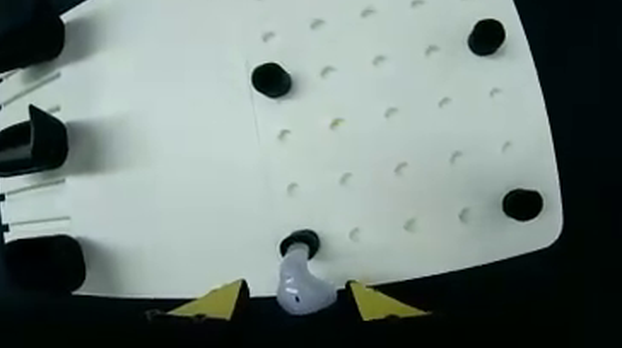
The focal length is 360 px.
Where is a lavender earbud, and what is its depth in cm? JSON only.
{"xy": [303, 285], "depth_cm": 9.7}
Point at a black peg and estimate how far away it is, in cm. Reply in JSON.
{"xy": [306, 239], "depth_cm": 12.0}
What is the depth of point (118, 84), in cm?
15.3
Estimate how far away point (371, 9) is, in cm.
12.8
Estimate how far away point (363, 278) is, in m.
0.124
